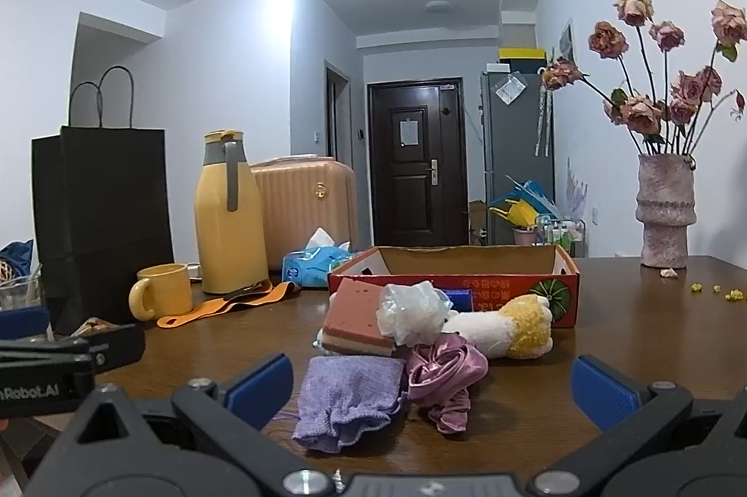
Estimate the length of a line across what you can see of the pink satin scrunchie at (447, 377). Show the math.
True size ≈ 7.5 cm
Opposite edges: (428, 418), (458, 335)
Apparent size = √((458 - 428)² + (418 - 335)²) = 88 px
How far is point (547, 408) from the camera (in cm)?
34.1
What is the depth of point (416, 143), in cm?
509.1
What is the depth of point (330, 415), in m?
0.297
